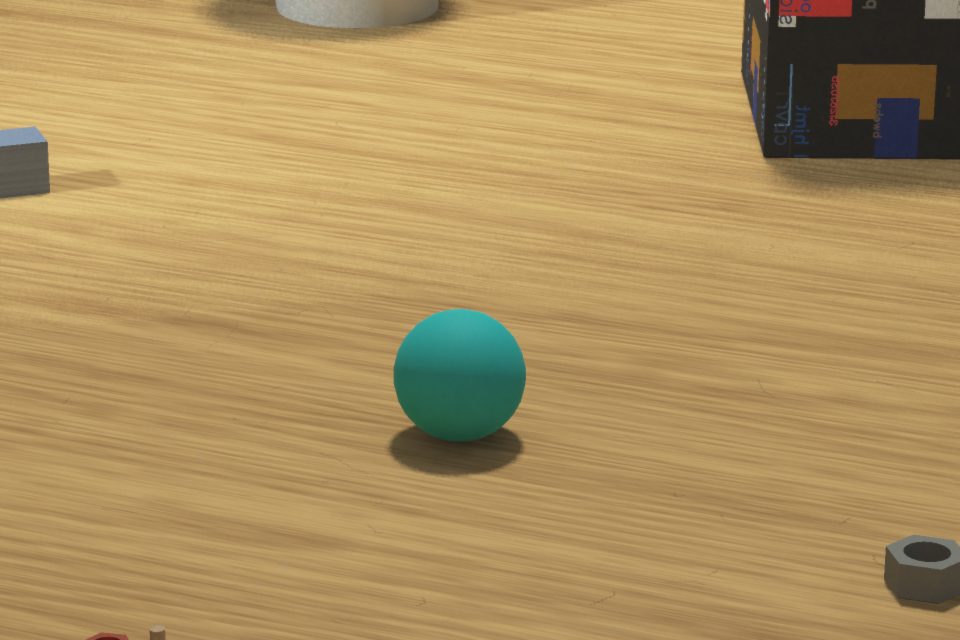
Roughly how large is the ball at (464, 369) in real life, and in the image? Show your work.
Real size ≈ 3.2 cm
Edge pixels: (413, 422), (505, 329)
Size in the image = √((505 - 413)² + (422 - 329)²) = 131 px
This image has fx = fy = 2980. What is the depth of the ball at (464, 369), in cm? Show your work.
Depth = focal length · real size / size in the image = 2980 · 3.2 / 131 = 72.8 cm
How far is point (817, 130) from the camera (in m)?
0.947
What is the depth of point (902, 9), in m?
0.933
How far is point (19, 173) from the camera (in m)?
0.909
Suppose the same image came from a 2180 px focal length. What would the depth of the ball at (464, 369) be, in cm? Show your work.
Depth = focal length · real size / size in the image = 2180 · 3.2 / 131 = 53.3 cm
